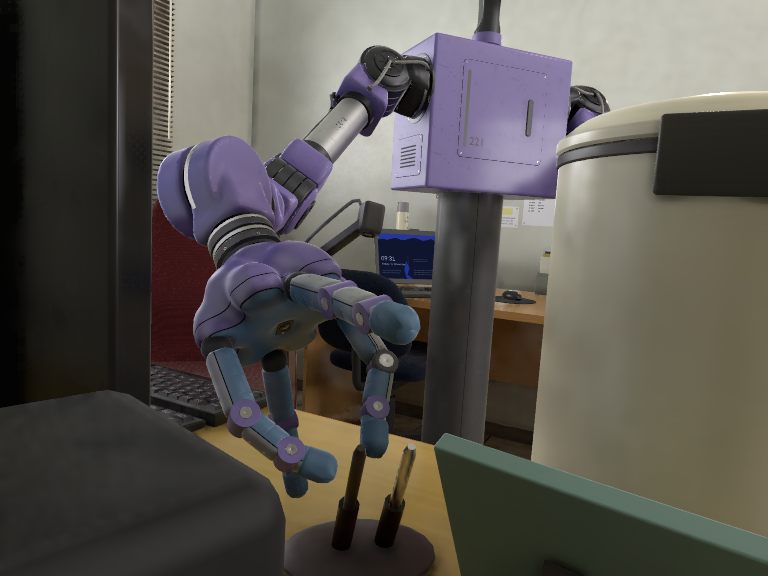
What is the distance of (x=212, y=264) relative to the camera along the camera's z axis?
1861mm

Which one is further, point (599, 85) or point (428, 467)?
point (599, 85)

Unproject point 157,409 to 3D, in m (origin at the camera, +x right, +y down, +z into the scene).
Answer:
(-0.307, 0.165, 0.753)

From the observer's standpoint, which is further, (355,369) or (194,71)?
(194,71)

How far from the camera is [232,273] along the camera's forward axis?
412 mm

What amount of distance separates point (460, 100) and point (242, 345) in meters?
0.84

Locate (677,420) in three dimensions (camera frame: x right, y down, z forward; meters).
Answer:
(0.185, 0.084, 0.350)

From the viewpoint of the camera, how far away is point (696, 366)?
1.125 ft

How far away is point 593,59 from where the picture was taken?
2.46 meters

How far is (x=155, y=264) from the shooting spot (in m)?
1.82

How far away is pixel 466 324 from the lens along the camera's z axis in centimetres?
124.4

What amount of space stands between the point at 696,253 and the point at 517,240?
7.832ft

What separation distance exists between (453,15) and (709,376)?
2783 mm

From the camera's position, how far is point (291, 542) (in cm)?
47.3

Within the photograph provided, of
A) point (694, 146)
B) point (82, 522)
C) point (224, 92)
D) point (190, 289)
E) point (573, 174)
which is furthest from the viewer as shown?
point (224, 92)

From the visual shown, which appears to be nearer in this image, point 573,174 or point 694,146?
point 694,146

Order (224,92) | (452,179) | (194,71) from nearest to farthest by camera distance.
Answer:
(452,179), (194,71), (224,92)

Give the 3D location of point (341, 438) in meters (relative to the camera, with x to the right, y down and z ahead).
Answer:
(-0.056, 0.199, 0.735)

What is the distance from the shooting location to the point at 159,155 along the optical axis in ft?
9.12

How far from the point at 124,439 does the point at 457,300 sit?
1.10m

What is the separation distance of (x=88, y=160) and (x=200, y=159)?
19.6 cm

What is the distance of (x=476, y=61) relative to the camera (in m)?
1.12

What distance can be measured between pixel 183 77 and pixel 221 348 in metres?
2.90
